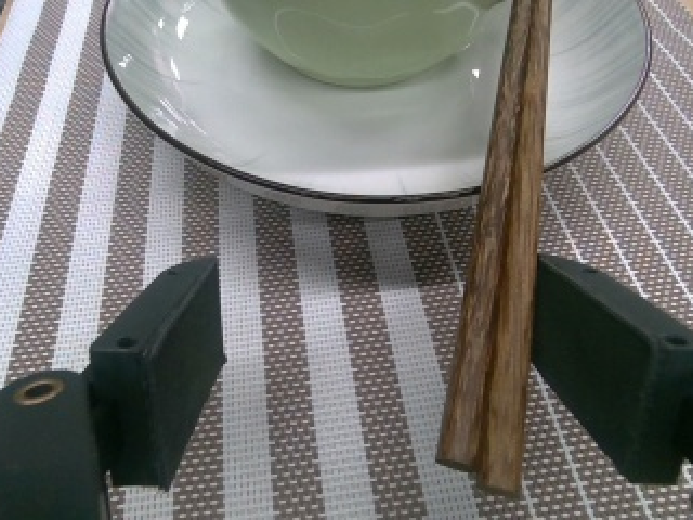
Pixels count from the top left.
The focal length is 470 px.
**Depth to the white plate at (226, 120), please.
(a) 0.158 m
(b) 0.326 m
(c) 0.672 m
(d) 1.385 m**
a

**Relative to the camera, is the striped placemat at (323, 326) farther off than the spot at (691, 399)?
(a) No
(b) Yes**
b

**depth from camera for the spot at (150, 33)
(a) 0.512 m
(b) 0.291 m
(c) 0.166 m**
c

